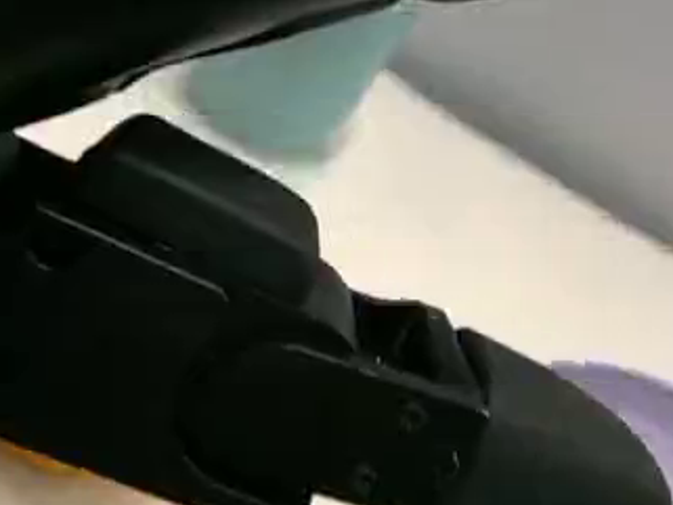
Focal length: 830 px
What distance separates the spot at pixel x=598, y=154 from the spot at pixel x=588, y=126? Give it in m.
0.019 metres.
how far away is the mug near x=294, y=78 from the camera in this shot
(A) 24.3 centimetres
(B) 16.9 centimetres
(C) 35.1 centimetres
(C) 35.1 centimetres
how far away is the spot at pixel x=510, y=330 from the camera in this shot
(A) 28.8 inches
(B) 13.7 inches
(B) 13.7 inches
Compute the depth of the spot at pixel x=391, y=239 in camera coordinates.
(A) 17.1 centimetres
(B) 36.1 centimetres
(B) 36.1 centimetres
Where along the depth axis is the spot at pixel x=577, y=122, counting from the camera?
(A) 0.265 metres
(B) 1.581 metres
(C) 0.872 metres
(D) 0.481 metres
(D) 0.481 metres
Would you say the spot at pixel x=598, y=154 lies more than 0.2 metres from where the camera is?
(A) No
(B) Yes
(B) Yes
